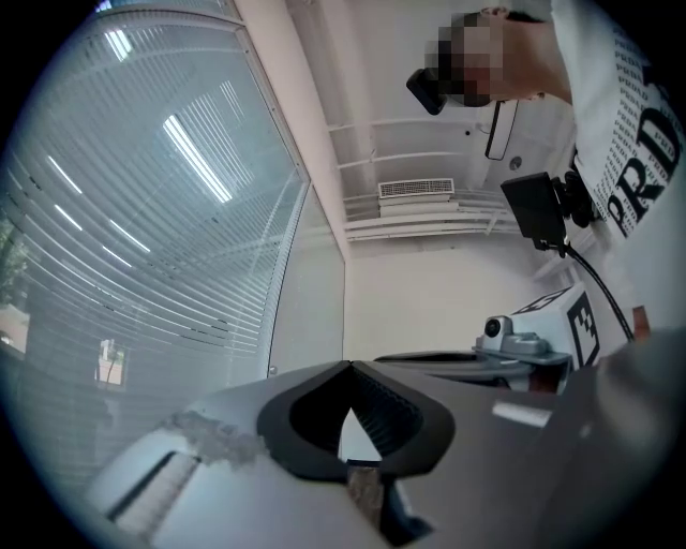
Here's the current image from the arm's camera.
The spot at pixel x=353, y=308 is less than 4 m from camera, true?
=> yes
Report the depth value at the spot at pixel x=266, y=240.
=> around 0.68 m
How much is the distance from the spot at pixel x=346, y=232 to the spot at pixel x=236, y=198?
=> around 1.69 m
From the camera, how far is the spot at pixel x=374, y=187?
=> around 2.14 m
